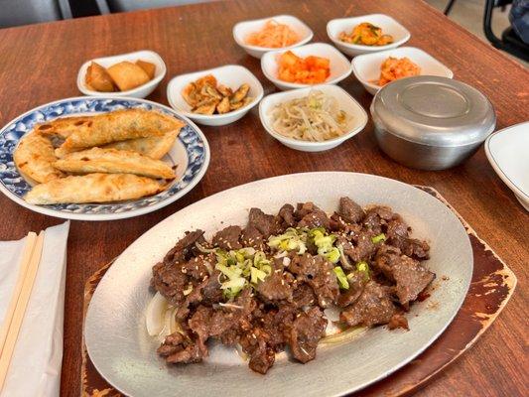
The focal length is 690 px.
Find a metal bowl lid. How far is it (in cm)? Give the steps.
Location: (434, 111)
Opposite edges: (371, 103), (495, 119)
Apparent span = sqrt((495 - 371)^2 + (119 - 103)^2) = 125 px
Actual span: about 10.5 cm
Distance from the camera = focal length * actual span / apparent span = 690 * 10.5 / 125 = 58.0 cm
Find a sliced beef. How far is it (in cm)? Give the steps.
Location: (290, 283)
Opposite edges: (177, 309), (427, 253)
Apparent span = sqrt((427 - 177)^2 + (309 - 253)^2) = 256 px
Actual span: about 18.0 cm
Distance from the camera = focal length * actual span / apparent span = 690 * 18.0 / 256 = 48.5 cm
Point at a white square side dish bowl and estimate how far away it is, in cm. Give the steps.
Location: (302, 92)
Opposite edges: (259, 116), (366, 117)
Apparent span = sqrt((366 - 259)^2 + (117 - 116)^2) = 107 px
Actual span: about 9.9 cm
Distance from the camera = focal length * actual span / apparent span = 690 * 9.9 / 107 = 63.8 cm
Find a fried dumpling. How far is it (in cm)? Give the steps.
Location: (93, 189)
Opposite edges: (26, 194), (161, 185)
Apparent span = sqrt((161 - 26)^2 + (194 - 185)^2) = 135 px
Actual span: about 10.7 cm
Distance from the camera = focal length * actual span / apparent span = 690 * 10.7 / 135 = 54.7 cm
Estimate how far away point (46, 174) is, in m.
0.560
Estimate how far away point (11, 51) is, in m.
0.774
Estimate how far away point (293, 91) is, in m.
0.658
